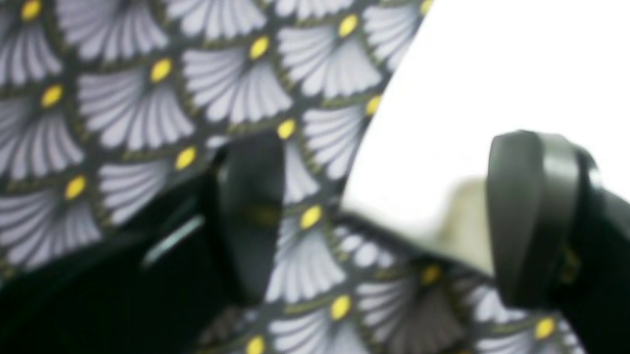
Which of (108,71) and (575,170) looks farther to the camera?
(108,71)

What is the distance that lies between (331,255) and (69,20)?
10.3cm

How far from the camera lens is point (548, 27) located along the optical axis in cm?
14.1

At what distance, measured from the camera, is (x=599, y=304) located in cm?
6.8

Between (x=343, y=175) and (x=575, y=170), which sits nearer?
(x=575, y=170)

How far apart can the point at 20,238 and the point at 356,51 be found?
4.23 inches

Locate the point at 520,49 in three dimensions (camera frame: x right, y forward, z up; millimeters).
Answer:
(71, 140, 45)

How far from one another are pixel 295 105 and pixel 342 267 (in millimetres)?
52

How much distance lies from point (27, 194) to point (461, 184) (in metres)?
0.122

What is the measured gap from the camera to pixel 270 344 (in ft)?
0.401

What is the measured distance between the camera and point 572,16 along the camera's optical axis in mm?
141

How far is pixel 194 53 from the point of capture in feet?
0.453

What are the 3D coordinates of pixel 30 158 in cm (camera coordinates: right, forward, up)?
(-7.6, 13.1, 0.5)

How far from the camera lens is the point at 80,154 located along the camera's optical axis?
0.132 metres

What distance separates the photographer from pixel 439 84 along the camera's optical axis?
0.450 feet

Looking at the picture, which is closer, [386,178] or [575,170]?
[575,170]

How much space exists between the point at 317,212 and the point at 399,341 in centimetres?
4.5

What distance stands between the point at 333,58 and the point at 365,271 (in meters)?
0.067

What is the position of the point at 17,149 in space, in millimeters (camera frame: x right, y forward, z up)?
(-79, 132, 7)

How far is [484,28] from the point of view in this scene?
0.462 ft

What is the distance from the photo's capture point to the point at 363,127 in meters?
0.134
